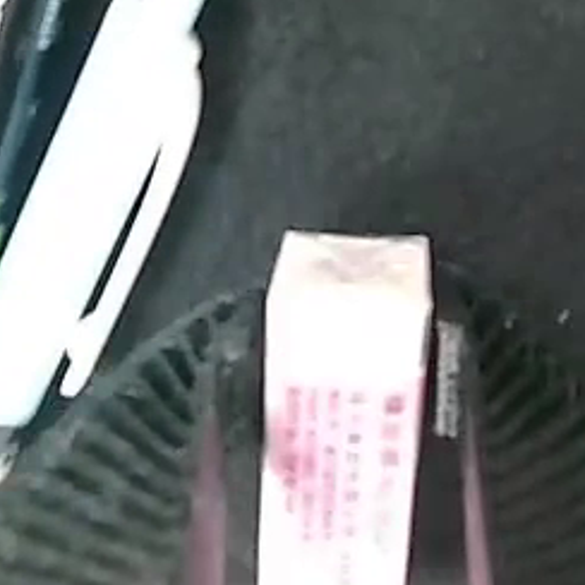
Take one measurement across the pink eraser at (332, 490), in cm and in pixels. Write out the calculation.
True size ~ 1.8 cm
Edge pixels: (259, 486), (412, 496)
Size in the image = sqrt((412 - 259)**2 + (496 - 486)**2) = 153 px
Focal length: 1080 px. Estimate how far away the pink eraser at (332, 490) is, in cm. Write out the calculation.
Distance = focal length * true size / size in the image = 1080 * 1.8 / 153 = 12.7 cm
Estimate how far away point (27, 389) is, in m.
0.13
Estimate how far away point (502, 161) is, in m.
0.13
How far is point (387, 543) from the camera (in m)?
0.13
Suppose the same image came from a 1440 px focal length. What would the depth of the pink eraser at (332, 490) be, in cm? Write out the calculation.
Distance = focal length * true size / size in the image = 1440 * 1.8 / 153 = 16.9 cm
